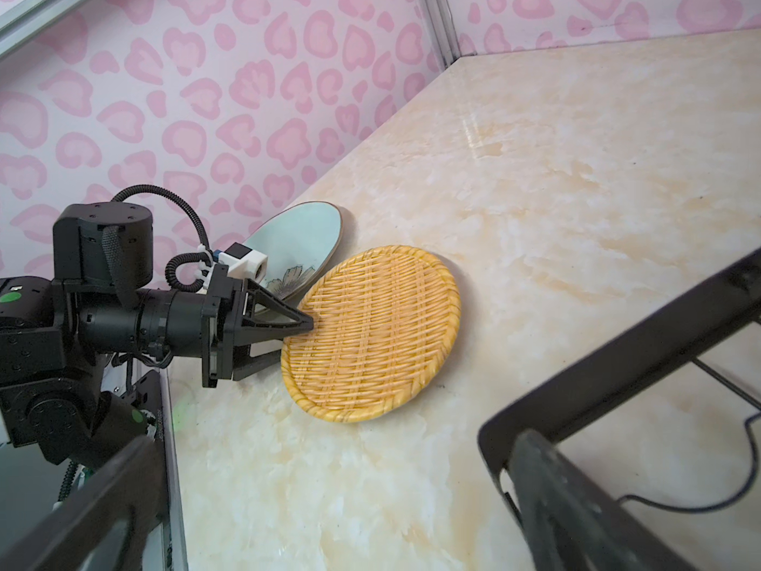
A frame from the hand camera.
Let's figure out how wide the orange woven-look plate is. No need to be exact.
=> 17 centimetres or so.
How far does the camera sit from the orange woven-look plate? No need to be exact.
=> Estimated at 35 centimetres.
